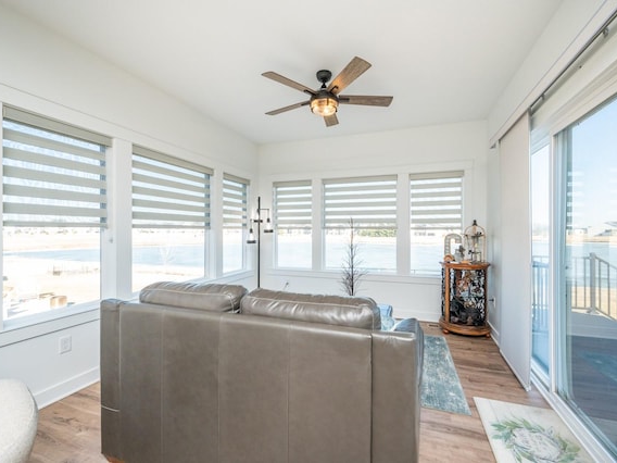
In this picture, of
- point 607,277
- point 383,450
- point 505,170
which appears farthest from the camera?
point 505,170

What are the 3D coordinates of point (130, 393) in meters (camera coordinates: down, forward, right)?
(0.83, 1.47, -0.90)

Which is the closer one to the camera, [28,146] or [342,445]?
[342,445]

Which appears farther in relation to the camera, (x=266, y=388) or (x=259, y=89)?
(x=259, y=89)

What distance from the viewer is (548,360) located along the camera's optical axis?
2.24m

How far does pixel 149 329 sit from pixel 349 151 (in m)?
3.74

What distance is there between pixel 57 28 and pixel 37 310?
2.13 metres

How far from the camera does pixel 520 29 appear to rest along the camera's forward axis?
6.69 ft

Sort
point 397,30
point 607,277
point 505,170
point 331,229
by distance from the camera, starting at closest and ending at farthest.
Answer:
point 607,277, point 397,30, point 505,170, point 331,229

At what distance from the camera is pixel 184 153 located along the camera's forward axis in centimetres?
338

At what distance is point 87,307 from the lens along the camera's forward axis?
251cm

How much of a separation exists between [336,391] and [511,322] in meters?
2.37

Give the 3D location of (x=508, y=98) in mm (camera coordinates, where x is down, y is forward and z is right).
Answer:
(-1313, 2749, 1982)

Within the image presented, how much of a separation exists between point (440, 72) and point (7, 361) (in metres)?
4.10

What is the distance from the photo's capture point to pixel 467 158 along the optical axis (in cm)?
379

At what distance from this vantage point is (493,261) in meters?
3.40

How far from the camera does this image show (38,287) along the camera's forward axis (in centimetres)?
226

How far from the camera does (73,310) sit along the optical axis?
2.40 metres

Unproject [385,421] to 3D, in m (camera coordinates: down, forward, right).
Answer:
(0.72, 1.07, 0.29)

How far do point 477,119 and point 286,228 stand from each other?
3.23m

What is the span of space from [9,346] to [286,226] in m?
3.48

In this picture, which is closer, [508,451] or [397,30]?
[508,451]

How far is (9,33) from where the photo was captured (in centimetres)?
196
